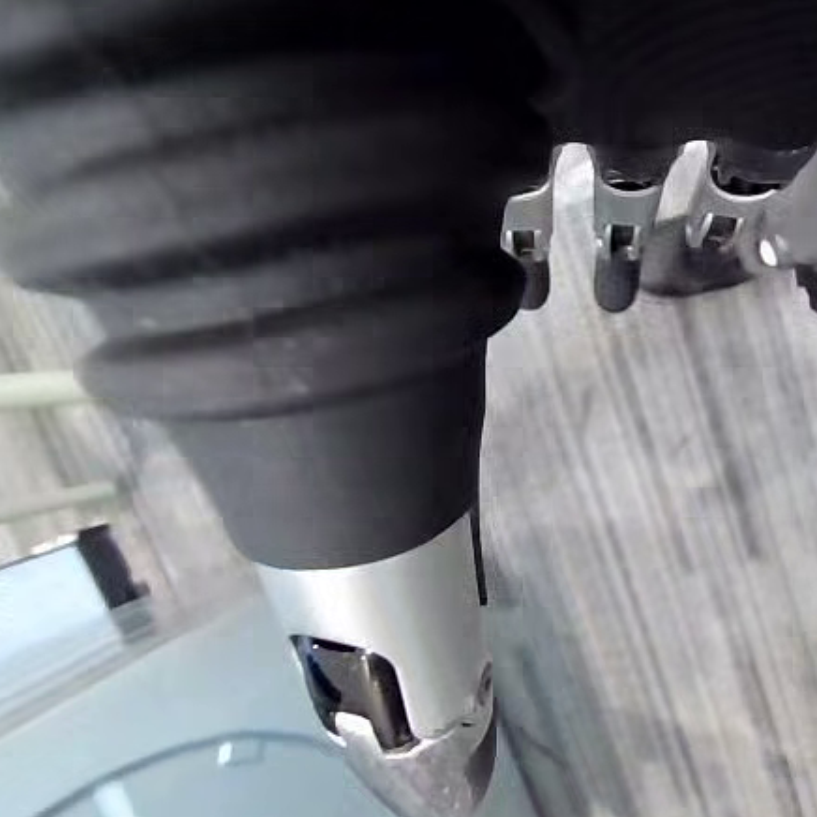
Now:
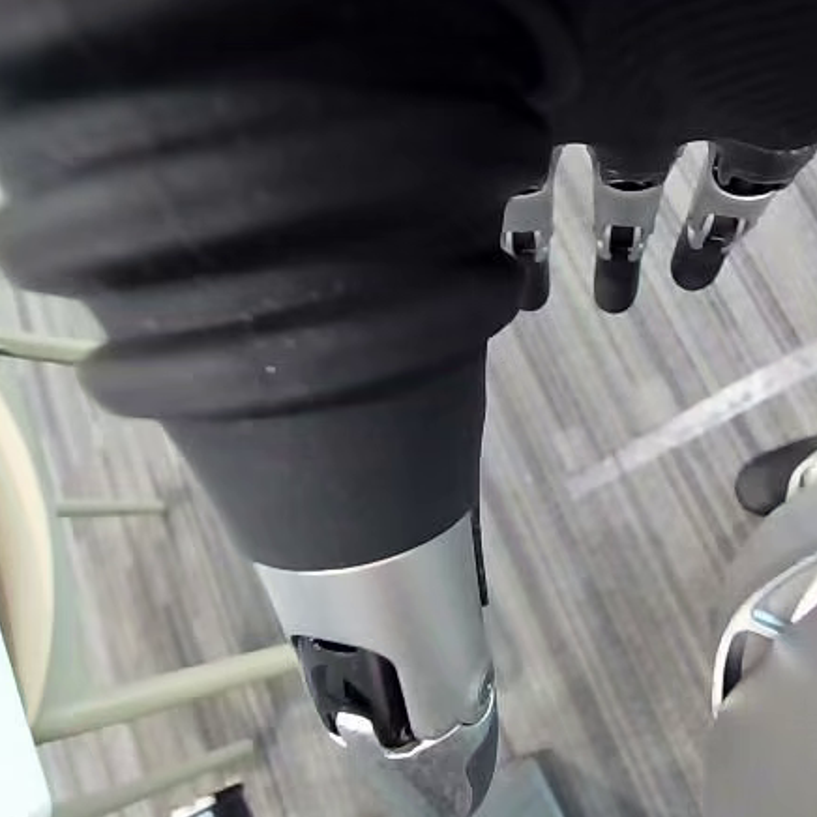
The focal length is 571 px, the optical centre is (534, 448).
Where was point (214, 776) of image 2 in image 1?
[76, 513]
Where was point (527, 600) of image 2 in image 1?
hidden
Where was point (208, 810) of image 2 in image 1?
[72, 546]
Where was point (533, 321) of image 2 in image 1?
hidden
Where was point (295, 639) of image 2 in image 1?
on the gripper
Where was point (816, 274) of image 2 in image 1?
hidden
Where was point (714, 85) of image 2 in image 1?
on the gripper
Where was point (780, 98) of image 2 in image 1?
on the gripper
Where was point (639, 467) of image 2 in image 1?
hidden
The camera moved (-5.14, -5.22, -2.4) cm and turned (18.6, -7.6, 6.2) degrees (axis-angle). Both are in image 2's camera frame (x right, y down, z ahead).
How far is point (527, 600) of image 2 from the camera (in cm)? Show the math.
Same point in image 1: hidden, so can't triangulate
Depth ≈ 68.8 cm
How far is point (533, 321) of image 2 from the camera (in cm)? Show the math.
Same point in image 1: hidden, so can't triangulate
Depth ≈ 70.3 cm
